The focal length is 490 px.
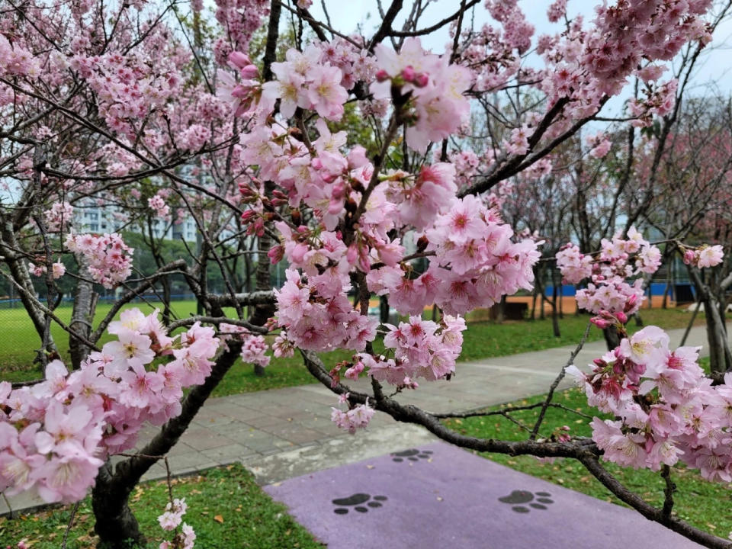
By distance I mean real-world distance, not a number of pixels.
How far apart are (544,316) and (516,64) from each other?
55.5 feet

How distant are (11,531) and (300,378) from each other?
18.6 ft

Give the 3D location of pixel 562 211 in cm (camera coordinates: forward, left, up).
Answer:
(1102, -440, 141)

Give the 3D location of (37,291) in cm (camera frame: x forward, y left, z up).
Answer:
(520, 347, -18)

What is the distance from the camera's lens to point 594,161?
12.5 metres

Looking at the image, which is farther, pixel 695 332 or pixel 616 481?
pixel 695 332

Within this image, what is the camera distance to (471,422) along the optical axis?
6.48 meters

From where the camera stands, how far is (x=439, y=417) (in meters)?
2.07

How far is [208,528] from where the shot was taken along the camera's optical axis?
3.65 m

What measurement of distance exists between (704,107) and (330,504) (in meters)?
7.26

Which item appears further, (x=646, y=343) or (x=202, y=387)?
(x=202, y=387)

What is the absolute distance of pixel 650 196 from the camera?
5289mm

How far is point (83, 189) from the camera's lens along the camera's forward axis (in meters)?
5.99

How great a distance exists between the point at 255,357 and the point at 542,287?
38.6ft

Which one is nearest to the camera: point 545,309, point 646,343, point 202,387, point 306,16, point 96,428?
point 96,428

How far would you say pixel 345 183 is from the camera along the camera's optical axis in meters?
0.91

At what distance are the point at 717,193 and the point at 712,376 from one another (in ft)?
25.4

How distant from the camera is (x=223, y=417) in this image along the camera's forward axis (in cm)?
655

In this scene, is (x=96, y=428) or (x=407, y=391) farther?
(x=407, y=391)

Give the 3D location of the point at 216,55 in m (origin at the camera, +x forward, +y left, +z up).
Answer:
(4.75, 1.44, 2.12)

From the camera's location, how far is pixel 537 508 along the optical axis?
3990mm

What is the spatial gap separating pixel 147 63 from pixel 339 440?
4194 millimetres

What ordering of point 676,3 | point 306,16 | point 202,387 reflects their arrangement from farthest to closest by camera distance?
point 202,387
point 306,16
point 676,3
